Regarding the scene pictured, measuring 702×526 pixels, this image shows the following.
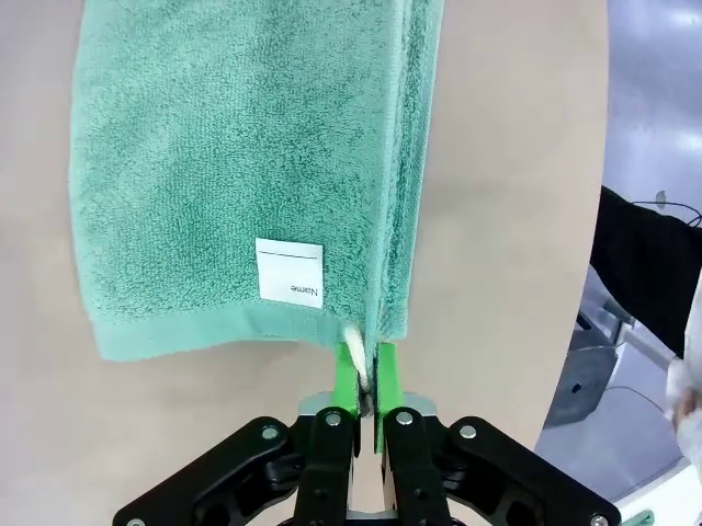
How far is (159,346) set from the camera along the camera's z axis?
174mm

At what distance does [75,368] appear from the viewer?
0.184m

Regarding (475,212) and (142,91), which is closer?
(142,91)

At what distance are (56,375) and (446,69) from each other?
272 mm

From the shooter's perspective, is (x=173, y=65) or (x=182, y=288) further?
(x=182, y=288)

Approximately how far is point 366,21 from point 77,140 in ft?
0.461

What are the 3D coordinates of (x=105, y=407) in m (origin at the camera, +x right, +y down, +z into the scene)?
(-0.148, 0.081, 0.195)

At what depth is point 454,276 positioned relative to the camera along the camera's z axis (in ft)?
0.678

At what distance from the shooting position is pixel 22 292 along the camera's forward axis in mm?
164

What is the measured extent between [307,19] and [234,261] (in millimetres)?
113

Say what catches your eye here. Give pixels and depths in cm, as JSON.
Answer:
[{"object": "towel", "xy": [242, 155], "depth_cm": 16.5}]

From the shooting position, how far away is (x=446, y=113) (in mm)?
176

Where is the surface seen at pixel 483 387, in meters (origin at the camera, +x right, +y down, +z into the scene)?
(0.084, 0.075, 0.238)

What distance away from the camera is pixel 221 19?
138mm

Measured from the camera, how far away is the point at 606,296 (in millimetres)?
1392

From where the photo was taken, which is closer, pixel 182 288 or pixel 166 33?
pixel 166 33

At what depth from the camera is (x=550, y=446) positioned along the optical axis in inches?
64.54

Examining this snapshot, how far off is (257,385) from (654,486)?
621 mm
